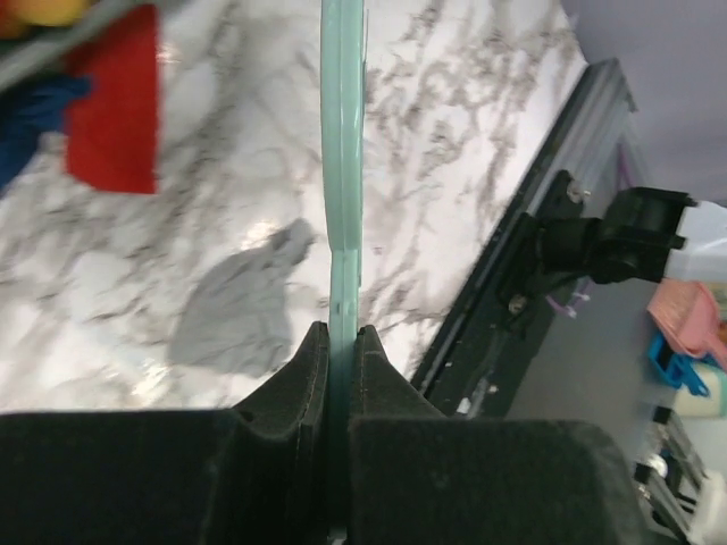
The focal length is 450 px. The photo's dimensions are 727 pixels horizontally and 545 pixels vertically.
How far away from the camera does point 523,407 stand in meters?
0.529

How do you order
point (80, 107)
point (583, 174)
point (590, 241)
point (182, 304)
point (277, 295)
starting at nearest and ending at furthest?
point (80, 107) → point (182, 304) → point (277, 295) → point (590, 241) → point (583, 174)

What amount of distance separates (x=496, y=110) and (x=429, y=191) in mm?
137

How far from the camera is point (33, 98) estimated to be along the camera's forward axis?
0.214 meters

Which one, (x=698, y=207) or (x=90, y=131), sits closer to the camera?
(x=90, y=131)

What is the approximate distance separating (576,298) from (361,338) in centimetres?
54.1

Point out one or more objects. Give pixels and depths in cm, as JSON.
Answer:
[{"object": "dark blue scrap", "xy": [28, 126], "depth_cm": 21.8}, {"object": "grey scrap", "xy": [233, 308], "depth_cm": 31.2}, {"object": "brush", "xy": [342, 170], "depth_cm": 11.1}, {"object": "red scrap", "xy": [115, 102], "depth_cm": 25.7}, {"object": "table", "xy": [454, 136], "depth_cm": 43.7}]

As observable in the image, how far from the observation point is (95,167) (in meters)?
0.253

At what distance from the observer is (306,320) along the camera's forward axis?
348 mm

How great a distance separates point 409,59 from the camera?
0.396 m

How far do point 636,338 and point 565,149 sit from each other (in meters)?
0.355

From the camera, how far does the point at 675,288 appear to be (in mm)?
758

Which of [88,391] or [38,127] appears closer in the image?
[38,127]

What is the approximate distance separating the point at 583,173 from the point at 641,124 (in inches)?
7.10

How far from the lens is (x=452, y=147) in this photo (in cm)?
43.7

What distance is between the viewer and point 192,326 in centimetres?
29.6

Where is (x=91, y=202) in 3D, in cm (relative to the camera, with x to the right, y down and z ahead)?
(-16.0, -4.4, 25.7)

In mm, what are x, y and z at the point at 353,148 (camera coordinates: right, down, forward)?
(-3, -32, 108)
